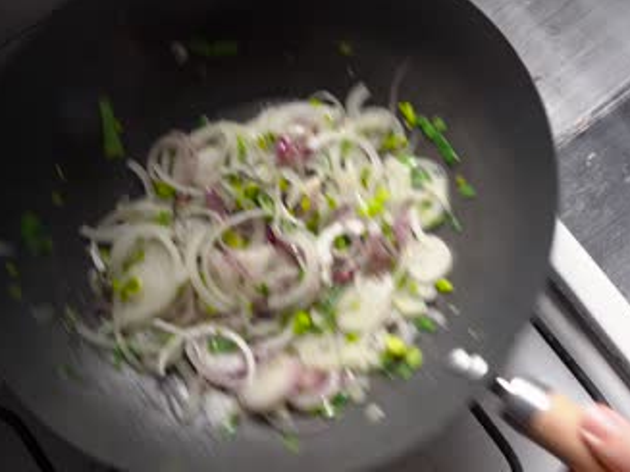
If you measured the green onion piece at (110, 130) with a tape, what would you get along its longest side?
Answer: Maybe 3.1 centimeters.
what is distance of the green onion piece at (110, 130) to the camera
Answer: Roughly 62.8 centimeters.
For a two-finger grasp, how wide is the green onion piece at (110, 130)?
Answer: I'd put it at 0.8 centimeters.
Let's figure out how wide the sliced white onion at (270, 384) is.
Answer: 1.9 centimeters
